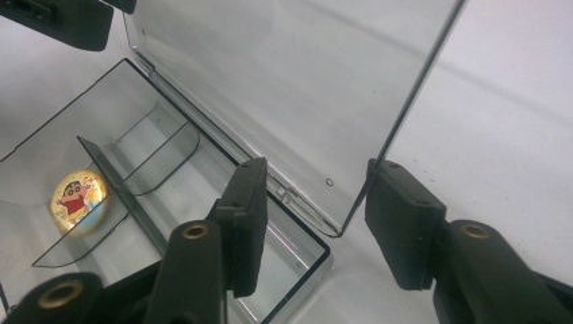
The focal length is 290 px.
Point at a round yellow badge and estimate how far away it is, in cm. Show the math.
Pixel: (80, 192)
Edges: (79, 170), (79, 234)
Span in the image = 234 - 170 = 64 px
Real span ≈ 4.3 cm
Depth = focal length · real span / span in the image = 290 · 4.3 / 64 = 19.5 cm
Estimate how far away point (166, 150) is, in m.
0.188
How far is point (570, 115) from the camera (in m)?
0.163
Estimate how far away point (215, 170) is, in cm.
19.4
